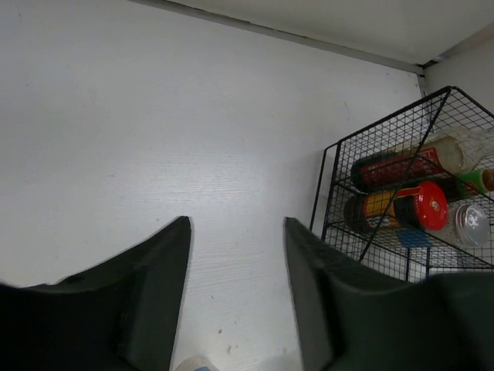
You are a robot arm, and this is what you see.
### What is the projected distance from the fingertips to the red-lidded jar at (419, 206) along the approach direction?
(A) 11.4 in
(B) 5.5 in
B

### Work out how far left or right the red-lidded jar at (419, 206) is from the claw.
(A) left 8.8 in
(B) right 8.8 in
B

